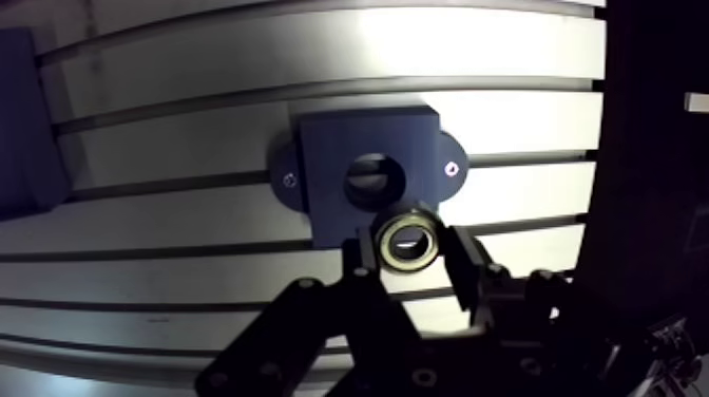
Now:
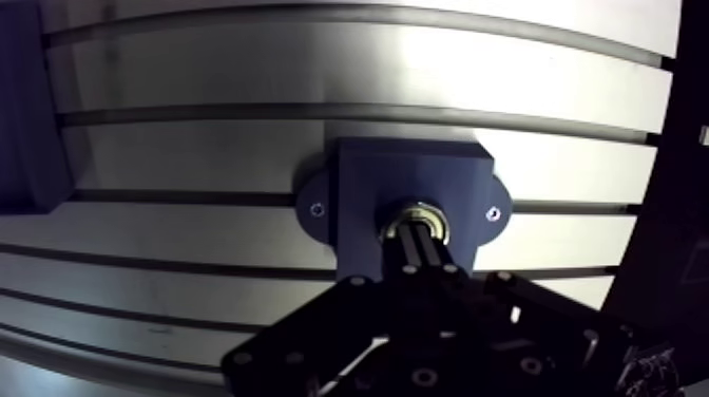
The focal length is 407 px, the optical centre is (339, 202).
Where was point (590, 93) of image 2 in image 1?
[526, 48]
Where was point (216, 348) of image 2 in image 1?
[215, 332]
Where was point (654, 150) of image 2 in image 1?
[600, 96]
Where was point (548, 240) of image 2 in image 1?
[510, 191]
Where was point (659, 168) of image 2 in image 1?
[611, 113]
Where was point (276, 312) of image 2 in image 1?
[267, 287]
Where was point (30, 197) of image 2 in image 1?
[32, 202]
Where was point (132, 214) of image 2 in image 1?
[125, 208]
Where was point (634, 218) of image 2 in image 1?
[593, 163]
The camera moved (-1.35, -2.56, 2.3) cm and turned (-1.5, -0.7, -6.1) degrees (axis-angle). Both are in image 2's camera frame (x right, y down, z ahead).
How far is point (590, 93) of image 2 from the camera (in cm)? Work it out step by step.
Match in image 1: (526, 48)
Lens distortion: too large to triangulate
Depth ≈ 18.9 cm
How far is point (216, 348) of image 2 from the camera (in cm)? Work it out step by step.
Match in image 1: (215, 332)
Lens distortion: too large to triangulate
Depth ≈ 27.7 cm
